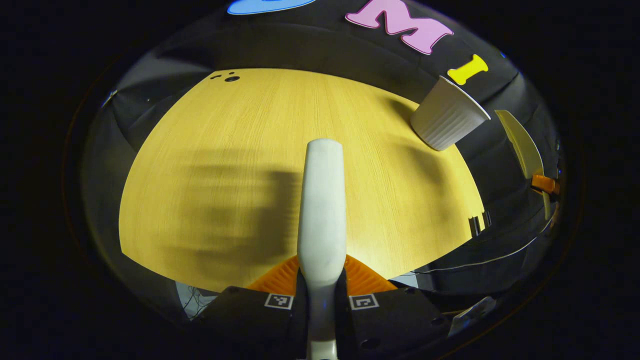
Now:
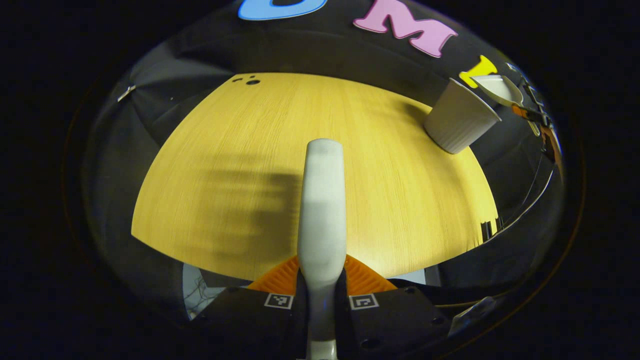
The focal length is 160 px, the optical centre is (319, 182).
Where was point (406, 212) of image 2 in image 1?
[397, 211]
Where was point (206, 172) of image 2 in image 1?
[186, 179]
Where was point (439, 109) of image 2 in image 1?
[426, 106]
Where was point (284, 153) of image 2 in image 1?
[269, 154]
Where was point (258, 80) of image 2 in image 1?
[237, 76]
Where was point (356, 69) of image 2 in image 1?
[341, 64]
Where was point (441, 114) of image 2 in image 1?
[428, 111]
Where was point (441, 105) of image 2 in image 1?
[428, 102]
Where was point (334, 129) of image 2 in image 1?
[320, 127]
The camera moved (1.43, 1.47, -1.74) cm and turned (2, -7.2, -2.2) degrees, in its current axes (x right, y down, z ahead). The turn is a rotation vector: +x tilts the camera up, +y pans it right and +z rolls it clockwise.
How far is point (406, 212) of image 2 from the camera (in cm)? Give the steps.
Same point in image 1: (397, 211)
Lens distortion: too large to triangulate
Depth ≈ 28.2 cm
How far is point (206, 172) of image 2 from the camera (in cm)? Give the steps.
Same point in image 1: (186, 179)
Lens distortion: too large to triangulate
Depth ≈ 26.4 cm
